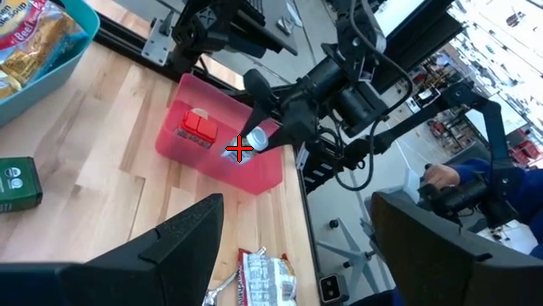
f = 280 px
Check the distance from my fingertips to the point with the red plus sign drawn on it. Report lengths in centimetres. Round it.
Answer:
38 cm.
